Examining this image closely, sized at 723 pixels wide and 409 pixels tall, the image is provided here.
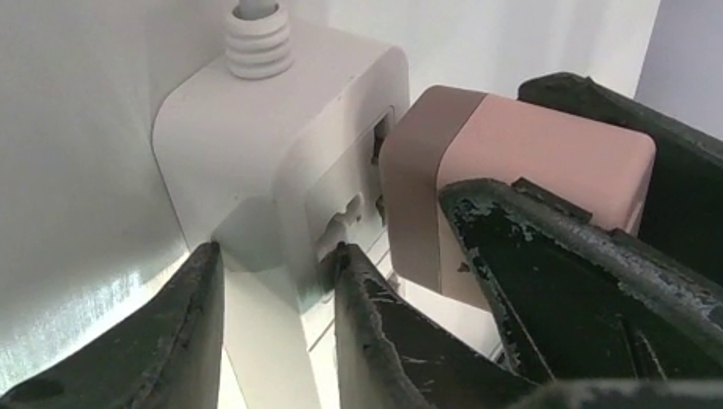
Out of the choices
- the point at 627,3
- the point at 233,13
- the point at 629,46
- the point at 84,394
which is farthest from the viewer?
the point at 629,46

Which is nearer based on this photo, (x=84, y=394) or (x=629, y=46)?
(x=84, y=394)

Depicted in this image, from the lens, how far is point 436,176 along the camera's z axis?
13.3cm

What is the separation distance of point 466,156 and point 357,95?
0.026 meters

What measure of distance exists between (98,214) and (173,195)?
1.7 centimetres

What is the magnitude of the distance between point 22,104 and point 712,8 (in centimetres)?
61.3

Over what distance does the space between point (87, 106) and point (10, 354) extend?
1.87 inches

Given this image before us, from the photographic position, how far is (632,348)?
120 millimetres

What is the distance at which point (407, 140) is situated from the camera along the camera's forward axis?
0.448 feet

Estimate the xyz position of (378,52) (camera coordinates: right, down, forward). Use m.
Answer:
(0.003, -0.032, 0.141)

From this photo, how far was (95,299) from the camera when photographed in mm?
131

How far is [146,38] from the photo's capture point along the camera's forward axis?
0.120 metres

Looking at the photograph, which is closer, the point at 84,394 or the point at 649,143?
the point at 84,394

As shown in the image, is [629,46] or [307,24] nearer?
[307,24]

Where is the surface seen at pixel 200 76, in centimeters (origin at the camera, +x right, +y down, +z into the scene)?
(-3.3, -2.6, 13.4)

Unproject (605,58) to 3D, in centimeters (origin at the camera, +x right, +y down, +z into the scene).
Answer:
(15.8, -9.6, 45.7)

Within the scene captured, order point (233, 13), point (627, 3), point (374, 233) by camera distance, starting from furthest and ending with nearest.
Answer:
1. point (627, 3)
2. point (374, 233)
3. point (233, 13)

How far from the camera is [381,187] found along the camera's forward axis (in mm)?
156

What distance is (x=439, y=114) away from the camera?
0.459 ft

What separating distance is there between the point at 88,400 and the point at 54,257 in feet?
0.199

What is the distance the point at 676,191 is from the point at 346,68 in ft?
0.225

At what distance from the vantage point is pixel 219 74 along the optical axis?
13.4 cm

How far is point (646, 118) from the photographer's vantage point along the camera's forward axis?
133 millimetres
